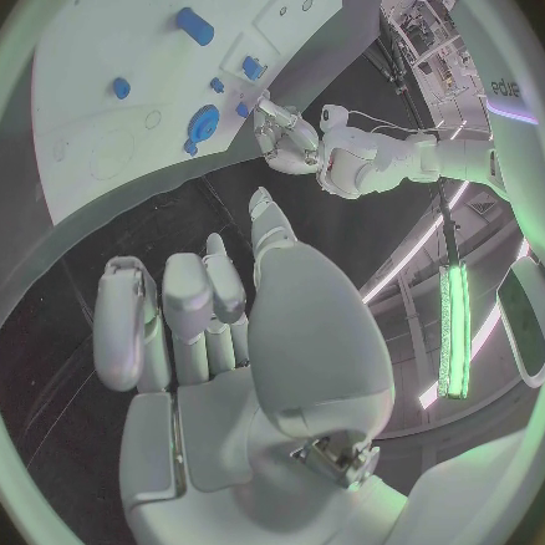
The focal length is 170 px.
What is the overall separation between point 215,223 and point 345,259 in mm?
914

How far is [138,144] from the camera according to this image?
0.506 ft

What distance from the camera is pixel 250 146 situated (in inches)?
20.22

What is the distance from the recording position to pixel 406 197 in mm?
996

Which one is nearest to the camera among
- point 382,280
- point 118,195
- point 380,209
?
point 118,195

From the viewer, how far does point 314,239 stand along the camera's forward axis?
44.02 inches

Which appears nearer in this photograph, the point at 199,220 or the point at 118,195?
the point at 118,195

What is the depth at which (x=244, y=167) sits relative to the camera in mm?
908

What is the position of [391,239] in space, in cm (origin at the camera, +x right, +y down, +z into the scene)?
(92.9, -19.8, 111.8)

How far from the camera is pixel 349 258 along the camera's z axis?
117.6 centimetres

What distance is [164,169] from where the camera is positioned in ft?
0.825

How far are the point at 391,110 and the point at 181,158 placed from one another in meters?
0.817

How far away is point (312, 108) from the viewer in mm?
575

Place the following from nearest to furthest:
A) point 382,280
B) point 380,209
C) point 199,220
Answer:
point 199,220, point 380,209, point 382,280

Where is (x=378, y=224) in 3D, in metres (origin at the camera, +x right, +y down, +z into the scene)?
(0.785, -0.275, 1.079)

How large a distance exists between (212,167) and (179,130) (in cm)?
22.1

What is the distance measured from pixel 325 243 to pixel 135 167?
3.654 ft

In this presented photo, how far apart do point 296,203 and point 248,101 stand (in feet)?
2.530

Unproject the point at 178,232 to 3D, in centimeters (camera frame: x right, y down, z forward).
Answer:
(-45.6, -15.6, 73.0)

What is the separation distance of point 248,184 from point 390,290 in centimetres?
291.7

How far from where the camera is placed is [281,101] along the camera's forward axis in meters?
0.385

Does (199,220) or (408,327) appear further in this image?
(408,327)

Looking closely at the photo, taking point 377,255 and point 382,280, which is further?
point 382,280
